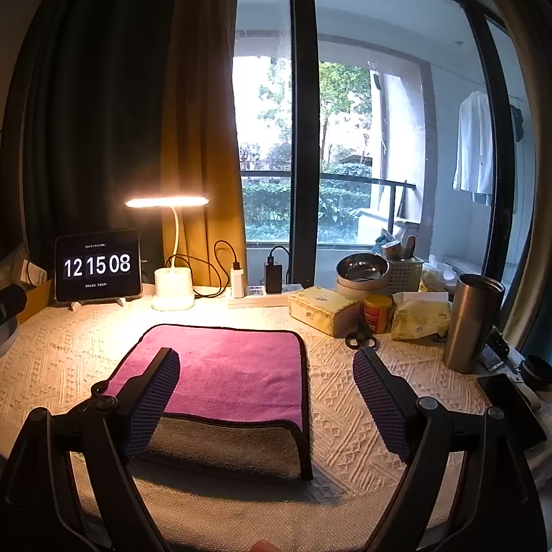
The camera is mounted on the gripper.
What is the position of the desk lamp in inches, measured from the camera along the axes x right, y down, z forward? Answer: -8.8, 1.6, 23.8
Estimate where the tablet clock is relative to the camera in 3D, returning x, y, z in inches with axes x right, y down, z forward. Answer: -17.0, -1.2, 22.6
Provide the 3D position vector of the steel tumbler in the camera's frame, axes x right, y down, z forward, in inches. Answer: 12.3, 1.2, 11.5
